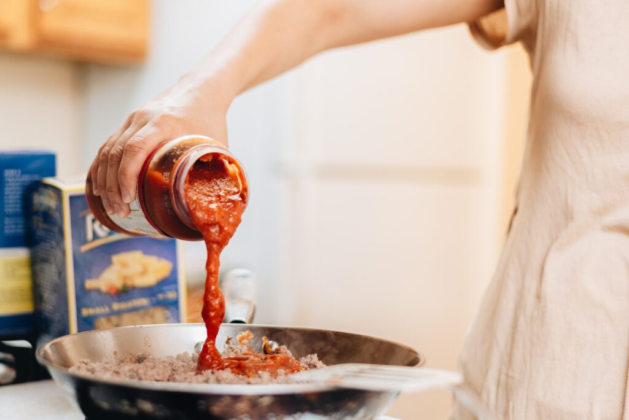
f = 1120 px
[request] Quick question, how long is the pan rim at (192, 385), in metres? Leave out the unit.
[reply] 0.281
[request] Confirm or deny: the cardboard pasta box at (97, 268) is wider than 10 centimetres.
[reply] yes
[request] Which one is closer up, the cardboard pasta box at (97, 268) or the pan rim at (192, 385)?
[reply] pan rim
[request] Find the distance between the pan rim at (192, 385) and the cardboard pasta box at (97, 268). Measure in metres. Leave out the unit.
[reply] 0.445
